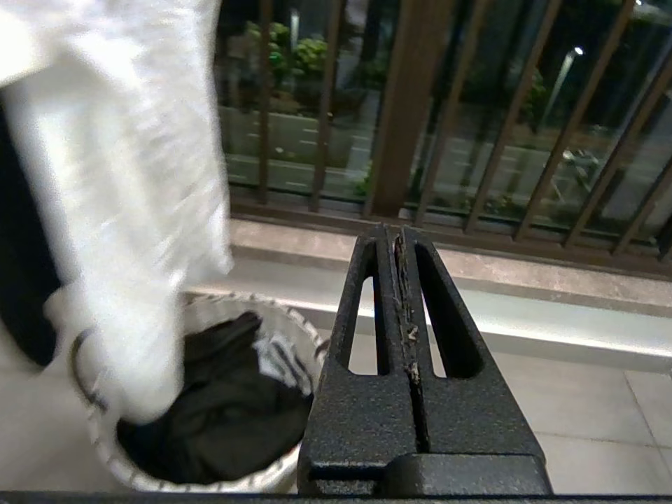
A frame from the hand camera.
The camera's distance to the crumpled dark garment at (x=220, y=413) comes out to 720 millimeters.
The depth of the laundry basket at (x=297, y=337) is 840 millimeters.
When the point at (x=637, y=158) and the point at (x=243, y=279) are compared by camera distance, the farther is the point at (x=243, y=279).
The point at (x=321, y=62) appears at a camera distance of 900 millimeters.
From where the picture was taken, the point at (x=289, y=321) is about 842 millimeters away.
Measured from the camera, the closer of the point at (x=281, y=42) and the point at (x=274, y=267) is the point at (x=281, y=42).
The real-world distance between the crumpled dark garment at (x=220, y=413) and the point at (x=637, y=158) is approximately 978 millimeters.
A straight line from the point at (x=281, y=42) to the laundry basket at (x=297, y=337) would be 570 millimeters long.
